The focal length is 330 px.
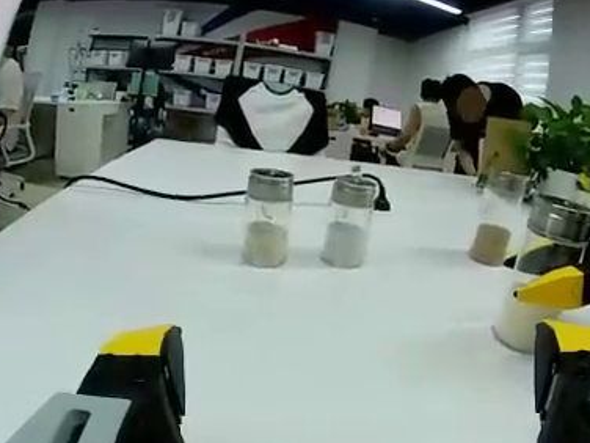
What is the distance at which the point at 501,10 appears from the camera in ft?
8.615

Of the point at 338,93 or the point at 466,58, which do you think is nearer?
the point at 466,58

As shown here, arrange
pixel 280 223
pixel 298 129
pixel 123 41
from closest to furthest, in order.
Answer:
pixel 280 223 → pixel 298 129 → pixel 123 41

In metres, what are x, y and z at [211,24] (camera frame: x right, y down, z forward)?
(-1.426, -2.904, 4.312)

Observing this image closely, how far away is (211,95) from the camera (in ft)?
14.870

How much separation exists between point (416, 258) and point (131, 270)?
0.314m

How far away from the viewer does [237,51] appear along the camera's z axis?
14.235 feet

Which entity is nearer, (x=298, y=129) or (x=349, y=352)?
(x=349, y=352)

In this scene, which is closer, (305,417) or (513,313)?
(305,417)

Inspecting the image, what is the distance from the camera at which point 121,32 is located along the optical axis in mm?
4051

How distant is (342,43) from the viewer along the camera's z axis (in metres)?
4.474

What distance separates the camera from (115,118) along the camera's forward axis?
122.79 inches

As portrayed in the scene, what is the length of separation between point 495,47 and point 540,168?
3101mm

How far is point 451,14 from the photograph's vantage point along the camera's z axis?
340.0 centimetres

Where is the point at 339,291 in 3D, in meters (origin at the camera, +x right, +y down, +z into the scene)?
(0.039, 0.063, 0.293)

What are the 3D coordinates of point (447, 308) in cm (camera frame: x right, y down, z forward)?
(13.5, 8.3, 27.2)

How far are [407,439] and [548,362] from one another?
3.87 inches

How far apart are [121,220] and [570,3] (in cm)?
342.8

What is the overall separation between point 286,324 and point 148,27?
537.2 centimetres

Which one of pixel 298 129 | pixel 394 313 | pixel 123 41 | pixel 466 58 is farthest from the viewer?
pixel 123 41

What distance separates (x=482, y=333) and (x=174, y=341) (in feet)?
0.778

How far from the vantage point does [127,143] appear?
3535 millimetres

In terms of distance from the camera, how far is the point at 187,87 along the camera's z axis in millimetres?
4482
